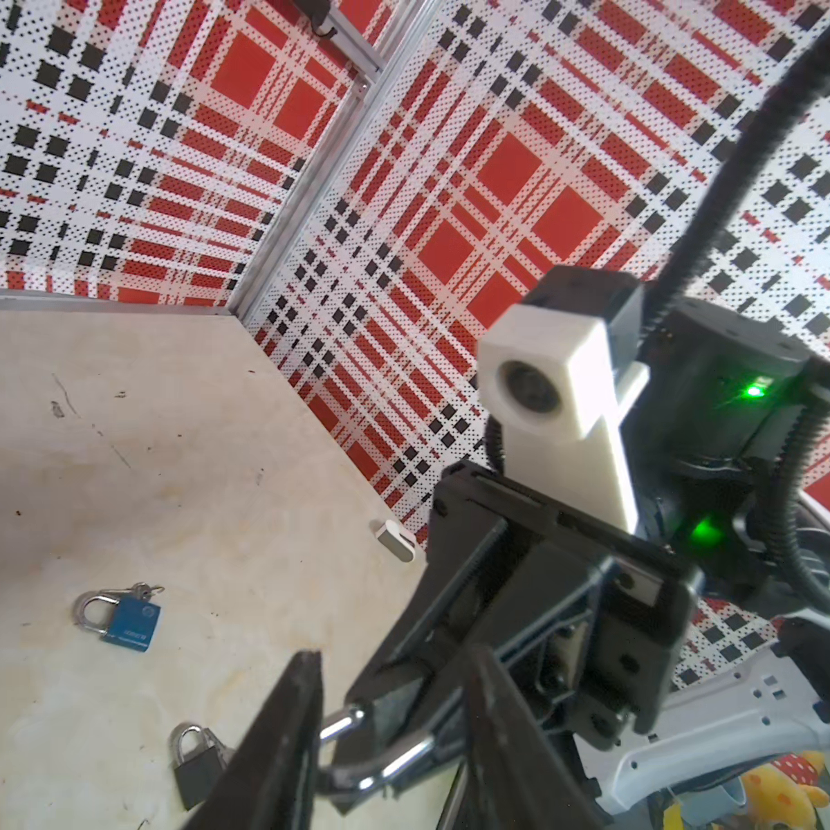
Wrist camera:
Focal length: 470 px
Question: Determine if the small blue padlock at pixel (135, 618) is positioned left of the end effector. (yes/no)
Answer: yes

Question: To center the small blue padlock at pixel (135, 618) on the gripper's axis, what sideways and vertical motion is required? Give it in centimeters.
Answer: Left by 21.6 centimeters, then down by 23.9 centimeters.

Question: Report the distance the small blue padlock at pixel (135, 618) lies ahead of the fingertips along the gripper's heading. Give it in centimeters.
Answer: Approximately 22.4 centimeters.

